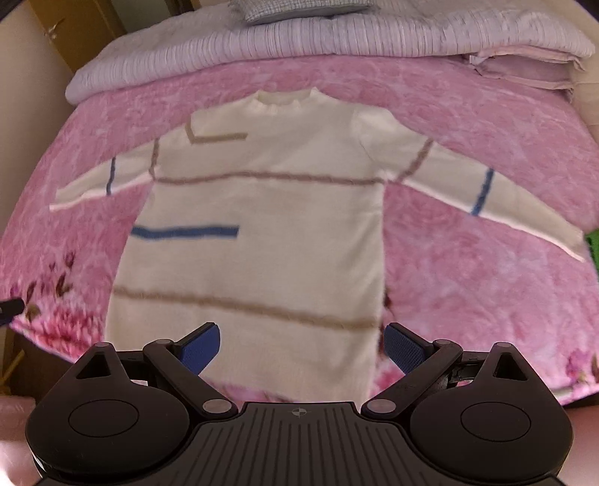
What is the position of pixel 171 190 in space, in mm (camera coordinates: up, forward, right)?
(132, 473, -233)

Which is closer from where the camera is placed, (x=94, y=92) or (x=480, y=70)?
(x=480, y=70)

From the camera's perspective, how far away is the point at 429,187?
1.327 feet

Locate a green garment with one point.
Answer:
(592,243)

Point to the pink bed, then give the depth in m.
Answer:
[468,269], 0.342 m

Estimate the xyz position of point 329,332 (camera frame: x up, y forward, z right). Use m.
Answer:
(-0.087, 0.332, 0.042)

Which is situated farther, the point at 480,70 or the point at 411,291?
the point at 480,70

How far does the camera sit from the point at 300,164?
17.73 inches

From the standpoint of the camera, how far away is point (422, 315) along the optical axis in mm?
328

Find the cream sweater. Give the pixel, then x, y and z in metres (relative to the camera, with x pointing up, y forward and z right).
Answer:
[262, 232], at (0.042, 0.404, -0.048)

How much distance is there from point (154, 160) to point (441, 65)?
790mm

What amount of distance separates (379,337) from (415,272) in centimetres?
10.5

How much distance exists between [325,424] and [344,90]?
2.156 ft

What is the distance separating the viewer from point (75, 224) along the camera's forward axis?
496 mm

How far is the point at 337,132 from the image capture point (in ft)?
1.542

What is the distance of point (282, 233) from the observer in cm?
39.9

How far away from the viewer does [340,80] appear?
0.558 m

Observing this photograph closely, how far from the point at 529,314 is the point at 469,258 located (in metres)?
0.134

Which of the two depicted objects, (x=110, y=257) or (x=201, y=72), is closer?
(x=110, y=257)

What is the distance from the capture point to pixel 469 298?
0.324m
